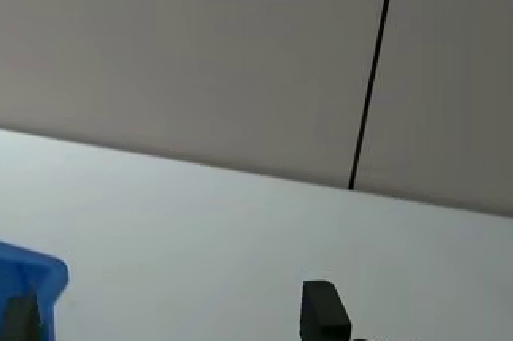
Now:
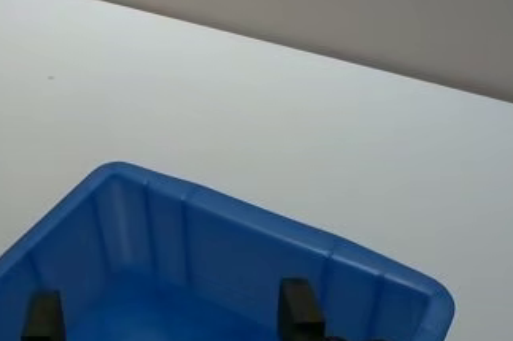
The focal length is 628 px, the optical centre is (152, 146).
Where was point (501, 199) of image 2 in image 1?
[155, 225]
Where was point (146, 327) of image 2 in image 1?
out of view
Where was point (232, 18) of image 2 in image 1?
out of view
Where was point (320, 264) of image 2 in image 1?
out of view
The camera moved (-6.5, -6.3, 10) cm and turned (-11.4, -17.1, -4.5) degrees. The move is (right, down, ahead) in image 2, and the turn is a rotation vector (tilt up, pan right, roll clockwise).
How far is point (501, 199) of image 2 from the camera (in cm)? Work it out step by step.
Same point in image 1: (155, 225)
Lens distortion: small
Without the rotation = (155, 225) rotated by (11.4, 17.1, 4.5) degrees = (347, 107)
Parallax in x = 347 - 501 = -154 px
Pixels from centre = 347 - 152 = 195 px
Depth = (focal length · move right - pixels from centre · move ahead) / parallax = (628 · (-6.5) - 195 · 10) / (-154) = (-4082 - 1950) / (-154) = -6032 / (-154) = 39.2 cm
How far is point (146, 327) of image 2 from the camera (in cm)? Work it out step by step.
Same point in image 1: out of view, so can't triangulate
Depth ≈ 32.8 cm
